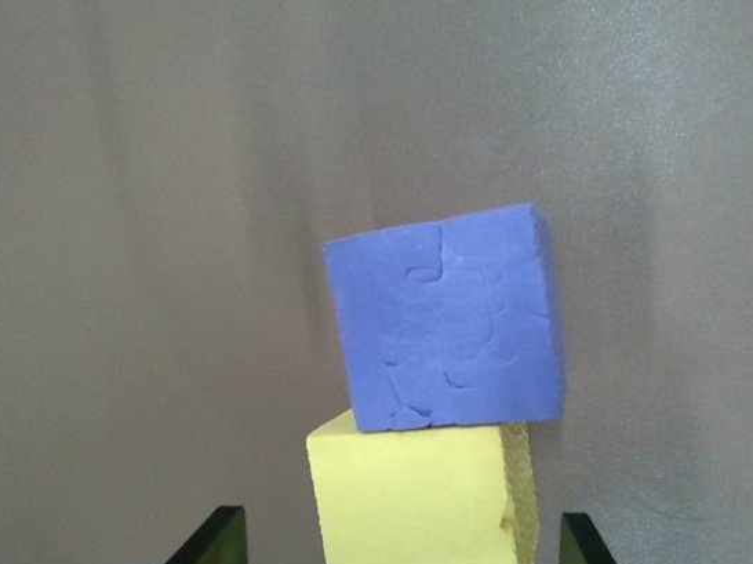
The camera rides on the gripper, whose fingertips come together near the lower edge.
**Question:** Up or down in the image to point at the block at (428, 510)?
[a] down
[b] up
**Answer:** b

